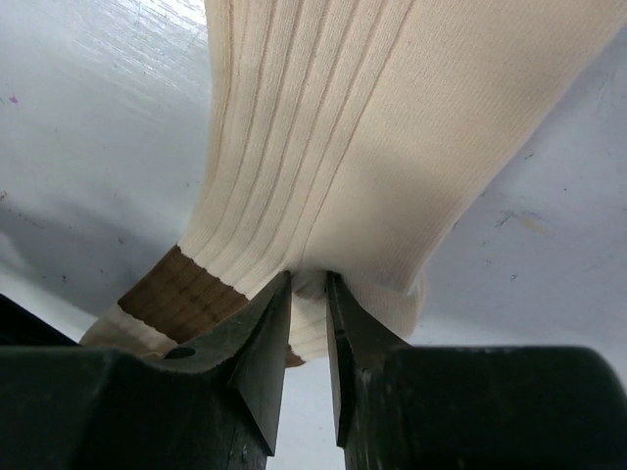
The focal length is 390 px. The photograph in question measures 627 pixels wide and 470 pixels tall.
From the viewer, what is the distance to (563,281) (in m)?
0.12

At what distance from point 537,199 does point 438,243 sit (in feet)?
0.10

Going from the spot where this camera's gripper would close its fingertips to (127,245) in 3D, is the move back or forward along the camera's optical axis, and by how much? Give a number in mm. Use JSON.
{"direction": "forward", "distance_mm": 27}

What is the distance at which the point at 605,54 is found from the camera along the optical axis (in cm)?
8.6

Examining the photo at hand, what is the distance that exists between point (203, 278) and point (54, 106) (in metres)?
0.09

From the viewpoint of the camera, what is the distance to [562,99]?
0.306 feet

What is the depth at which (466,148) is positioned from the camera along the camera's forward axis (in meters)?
0.10

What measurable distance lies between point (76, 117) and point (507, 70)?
0.14 metres

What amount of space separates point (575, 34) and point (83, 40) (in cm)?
13.7

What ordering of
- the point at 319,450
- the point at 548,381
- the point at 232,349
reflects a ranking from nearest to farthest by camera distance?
1. the point at 548,381
2. the point at 232,349
3. the point at 319,450

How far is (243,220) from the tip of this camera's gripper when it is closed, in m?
0.03

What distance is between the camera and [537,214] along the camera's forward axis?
11.3 cm

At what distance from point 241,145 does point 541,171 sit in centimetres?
8.9

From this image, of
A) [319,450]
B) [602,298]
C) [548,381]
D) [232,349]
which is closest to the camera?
[548,381]

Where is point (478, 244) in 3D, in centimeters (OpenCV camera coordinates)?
(5.1, 0.4, 12.4)

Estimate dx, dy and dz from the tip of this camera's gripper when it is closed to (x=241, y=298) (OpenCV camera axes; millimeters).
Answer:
(-30, 10, 21)

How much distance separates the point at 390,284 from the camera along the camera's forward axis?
0.14 m

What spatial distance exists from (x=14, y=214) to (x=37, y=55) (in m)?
0.10

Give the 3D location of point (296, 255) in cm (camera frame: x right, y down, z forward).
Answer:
(-0.9, 0.8, 14.3)

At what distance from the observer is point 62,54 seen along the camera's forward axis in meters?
0.12

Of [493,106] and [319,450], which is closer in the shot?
[493,106]

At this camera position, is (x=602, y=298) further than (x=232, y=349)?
Yes

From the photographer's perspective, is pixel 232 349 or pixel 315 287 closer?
pixel 232 349

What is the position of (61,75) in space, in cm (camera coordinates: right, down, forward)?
(-8.9, -5.4, 13.1)

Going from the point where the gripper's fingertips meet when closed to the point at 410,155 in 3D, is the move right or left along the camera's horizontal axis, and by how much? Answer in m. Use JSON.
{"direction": "right", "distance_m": 0.031}

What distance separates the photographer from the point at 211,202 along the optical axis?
144mm

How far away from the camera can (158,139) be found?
5.32 inches
